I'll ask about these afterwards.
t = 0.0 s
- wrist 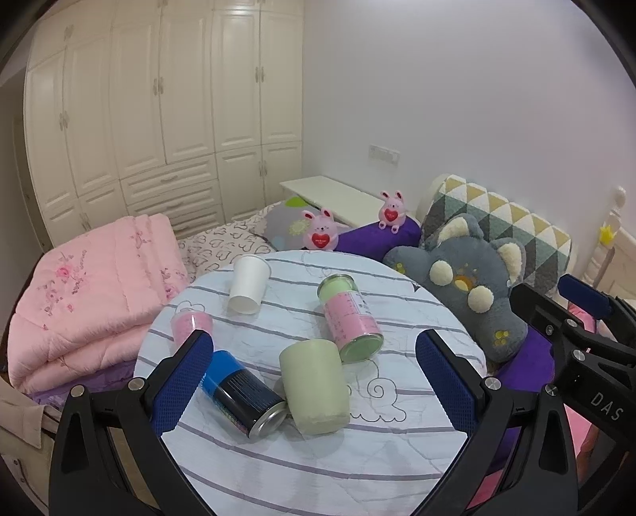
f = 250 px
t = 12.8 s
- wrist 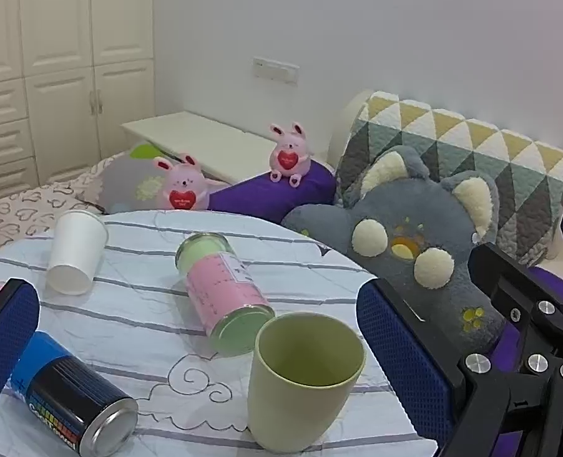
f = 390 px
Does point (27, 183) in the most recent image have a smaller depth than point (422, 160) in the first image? No.
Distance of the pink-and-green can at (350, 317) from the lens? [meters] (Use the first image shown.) 0.325m.
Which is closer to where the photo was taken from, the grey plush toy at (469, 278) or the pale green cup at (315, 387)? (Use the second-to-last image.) The pale green cup.
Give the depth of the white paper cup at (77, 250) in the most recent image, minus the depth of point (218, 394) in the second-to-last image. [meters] 0.148m.
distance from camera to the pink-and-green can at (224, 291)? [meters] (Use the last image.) 0.356m.
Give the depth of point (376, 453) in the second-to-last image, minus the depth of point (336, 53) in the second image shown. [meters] -1.056m.
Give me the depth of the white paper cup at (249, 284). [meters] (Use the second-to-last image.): 0.395m.
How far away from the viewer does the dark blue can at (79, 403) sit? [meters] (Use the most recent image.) 0.227m.
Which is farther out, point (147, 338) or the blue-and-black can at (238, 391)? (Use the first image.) Point (147, 338).
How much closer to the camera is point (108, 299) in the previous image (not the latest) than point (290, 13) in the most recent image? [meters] 0.699m.
